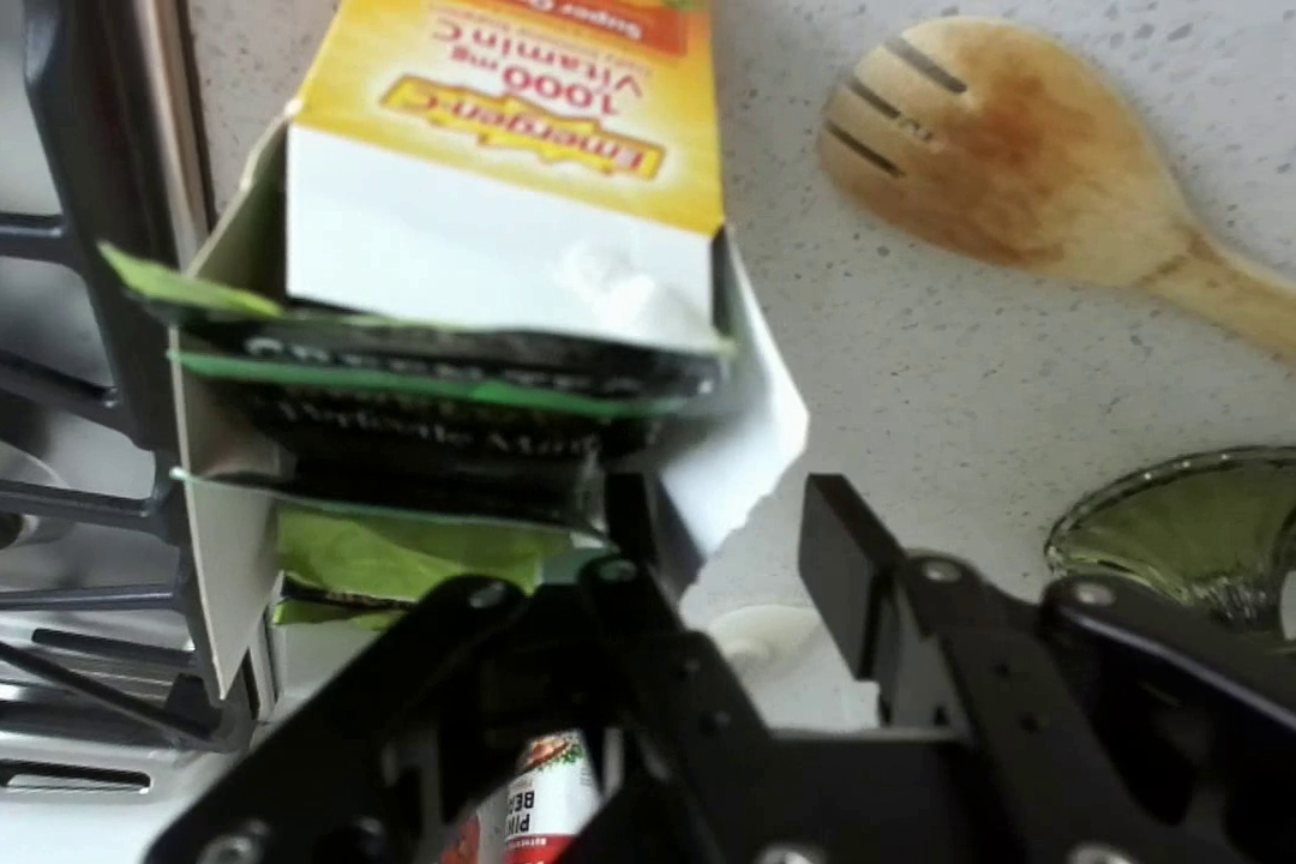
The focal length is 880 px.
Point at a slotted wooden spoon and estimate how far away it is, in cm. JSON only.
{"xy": [988, 145], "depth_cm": 22.2}
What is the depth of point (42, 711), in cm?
50.4
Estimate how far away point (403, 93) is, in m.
0.133
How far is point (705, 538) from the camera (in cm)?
13.2
